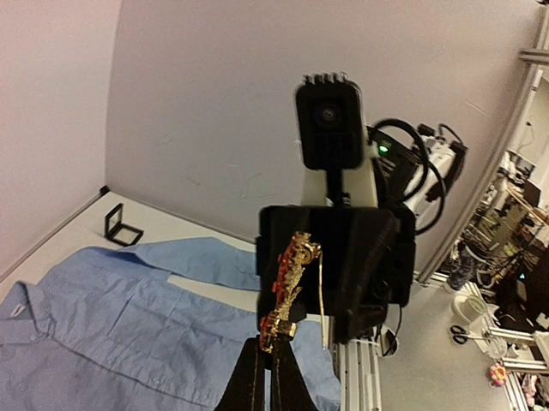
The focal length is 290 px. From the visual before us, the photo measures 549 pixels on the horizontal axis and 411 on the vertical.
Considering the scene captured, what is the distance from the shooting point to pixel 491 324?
667 mm

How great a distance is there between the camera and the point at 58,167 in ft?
1.988

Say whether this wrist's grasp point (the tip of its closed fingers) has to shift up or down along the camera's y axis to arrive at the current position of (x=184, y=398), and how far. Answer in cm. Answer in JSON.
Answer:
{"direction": "down", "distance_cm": 27.2}

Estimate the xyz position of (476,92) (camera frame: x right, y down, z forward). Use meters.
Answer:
(0.510, -0.264, 0.549)

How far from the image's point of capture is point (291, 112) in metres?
0.668

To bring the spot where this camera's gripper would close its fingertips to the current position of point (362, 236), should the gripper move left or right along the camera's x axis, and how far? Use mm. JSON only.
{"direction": "right", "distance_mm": 47}

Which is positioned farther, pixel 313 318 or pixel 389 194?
pixel 313 318

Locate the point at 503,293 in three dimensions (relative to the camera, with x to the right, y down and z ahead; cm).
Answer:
(181.2, 71.0, 163.8)

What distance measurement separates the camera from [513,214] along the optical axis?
7.288 ft

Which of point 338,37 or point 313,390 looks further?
point 338,37

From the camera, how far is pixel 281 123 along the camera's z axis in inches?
26.96

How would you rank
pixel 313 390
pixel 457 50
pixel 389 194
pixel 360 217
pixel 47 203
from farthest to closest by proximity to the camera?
pixel 47 203 → pixel 457 50 → pixel 313 390 → pixel 389 194 → pixel 360 217

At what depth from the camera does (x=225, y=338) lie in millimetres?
515

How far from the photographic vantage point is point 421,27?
1.689ft

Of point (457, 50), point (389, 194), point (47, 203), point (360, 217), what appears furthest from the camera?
point (47, 203)

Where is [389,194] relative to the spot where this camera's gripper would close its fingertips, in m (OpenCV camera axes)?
(0.100, -0.057, 0.132)

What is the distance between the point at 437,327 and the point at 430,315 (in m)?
0.044

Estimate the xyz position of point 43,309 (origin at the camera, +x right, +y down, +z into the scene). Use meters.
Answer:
(-0.423, 0.207, 0.415)

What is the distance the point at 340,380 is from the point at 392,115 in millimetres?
590

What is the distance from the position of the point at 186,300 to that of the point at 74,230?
14.07 inches

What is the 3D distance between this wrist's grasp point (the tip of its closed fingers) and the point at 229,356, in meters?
0.462

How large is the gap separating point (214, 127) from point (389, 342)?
26.75 inches

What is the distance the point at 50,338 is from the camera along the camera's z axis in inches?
15.07

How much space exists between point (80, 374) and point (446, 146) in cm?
69.8

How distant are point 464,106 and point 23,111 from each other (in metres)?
0.992

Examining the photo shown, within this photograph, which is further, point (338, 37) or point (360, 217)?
point (338, 37)

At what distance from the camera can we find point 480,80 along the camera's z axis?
0.533 meters
